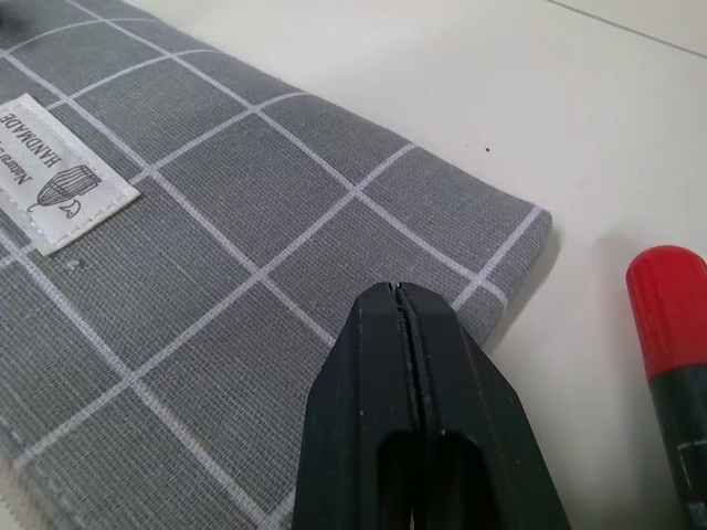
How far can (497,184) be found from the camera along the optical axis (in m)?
0.141

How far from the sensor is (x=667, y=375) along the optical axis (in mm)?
89

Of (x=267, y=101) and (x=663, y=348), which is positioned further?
(x=267, y=101)

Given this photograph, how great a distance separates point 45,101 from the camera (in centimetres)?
13.4

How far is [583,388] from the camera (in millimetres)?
104

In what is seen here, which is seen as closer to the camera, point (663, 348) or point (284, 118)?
point (663, 348)

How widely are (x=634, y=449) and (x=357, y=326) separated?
7.2 centimetres

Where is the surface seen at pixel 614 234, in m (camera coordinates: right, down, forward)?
(0.078, -0.009, 0.128)

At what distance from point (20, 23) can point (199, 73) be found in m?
0.080

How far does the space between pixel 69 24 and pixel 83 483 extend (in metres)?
0.162

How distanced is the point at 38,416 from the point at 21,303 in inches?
1.11

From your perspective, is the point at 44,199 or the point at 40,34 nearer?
the point at 44,199

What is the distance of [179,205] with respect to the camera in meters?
0.113

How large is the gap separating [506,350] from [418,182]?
0.051m

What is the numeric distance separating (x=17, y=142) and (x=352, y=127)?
9.7 centimetres

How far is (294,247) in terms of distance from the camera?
0.353ft

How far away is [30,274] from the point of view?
0.333 ft

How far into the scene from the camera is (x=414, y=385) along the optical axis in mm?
64

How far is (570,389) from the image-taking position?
105 millimetres

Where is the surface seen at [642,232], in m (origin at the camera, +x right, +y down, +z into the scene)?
(0.086, -0.009, 0.127)

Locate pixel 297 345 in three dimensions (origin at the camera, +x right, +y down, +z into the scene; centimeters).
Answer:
(-1.1, 1.8, 9.5)
